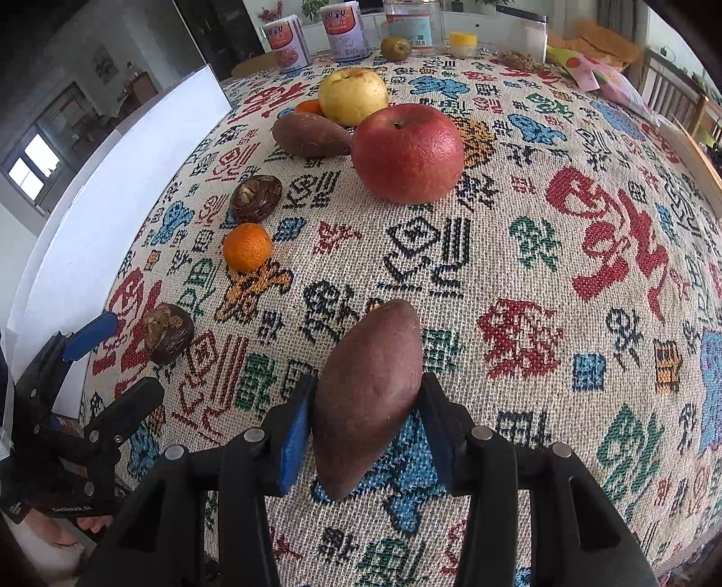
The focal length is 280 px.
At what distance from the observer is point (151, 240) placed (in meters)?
0.220

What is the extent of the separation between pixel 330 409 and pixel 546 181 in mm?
207

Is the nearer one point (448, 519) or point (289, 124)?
point (448, 519)

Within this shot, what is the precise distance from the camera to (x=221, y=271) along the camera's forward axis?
0.580 feet

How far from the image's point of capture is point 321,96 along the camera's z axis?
19.5cm

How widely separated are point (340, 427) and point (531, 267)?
0.129 m

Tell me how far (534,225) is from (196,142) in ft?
1.347

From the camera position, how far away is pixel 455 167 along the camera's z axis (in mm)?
131

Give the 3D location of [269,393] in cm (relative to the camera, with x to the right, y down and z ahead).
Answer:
(-5.0, 4.3, 13.5)

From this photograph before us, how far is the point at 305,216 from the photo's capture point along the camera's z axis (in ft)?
0.585

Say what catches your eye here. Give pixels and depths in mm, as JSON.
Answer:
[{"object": "cloth-covered bench", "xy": [564, 289], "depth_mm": 127}]

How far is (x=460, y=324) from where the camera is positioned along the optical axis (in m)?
0.132

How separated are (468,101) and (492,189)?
0.487 ft

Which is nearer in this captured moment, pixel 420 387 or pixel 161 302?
pixel 420 387

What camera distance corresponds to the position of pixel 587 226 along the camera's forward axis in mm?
137

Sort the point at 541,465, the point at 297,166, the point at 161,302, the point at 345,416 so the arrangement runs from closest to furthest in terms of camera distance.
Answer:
the point at 541,465
the point at 345,416
the point at 161,302
the point at 297,166

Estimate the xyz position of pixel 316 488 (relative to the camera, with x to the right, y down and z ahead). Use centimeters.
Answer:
(-2.3, 8.4, 11.1)

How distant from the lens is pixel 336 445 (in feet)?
0.307
